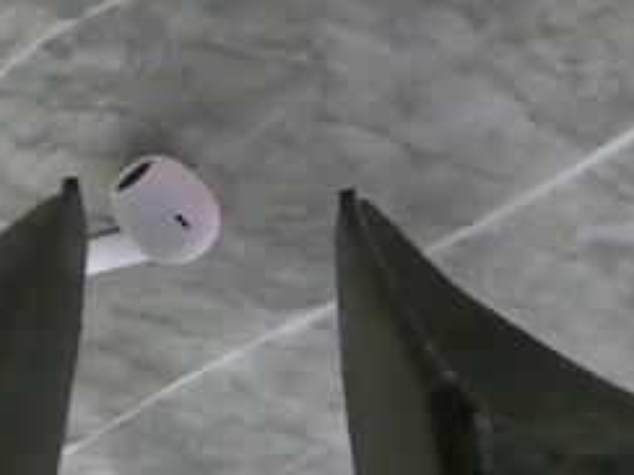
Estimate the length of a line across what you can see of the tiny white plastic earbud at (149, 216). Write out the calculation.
Actual size ≈ 1.8 cm
Edges: (143, 160), (155, 263)
Size in pixels = √((155 − 143)² + (263 − 160)²) = 104 px
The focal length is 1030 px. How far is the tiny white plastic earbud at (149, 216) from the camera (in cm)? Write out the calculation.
Distance = focal length × actual size / size in pixels = 1030 × 1.8 / 104 = 17.8 cm
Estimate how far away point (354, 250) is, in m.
0.131
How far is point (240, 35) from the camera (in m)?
0.163
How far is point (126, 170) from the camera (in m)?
0.171
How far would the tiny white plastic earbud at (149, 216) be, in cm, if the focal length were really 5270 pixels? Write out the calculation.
Distance = focal length × actual size / size in pixels = 5270 × 1.8 / 104 = 91.2 cm
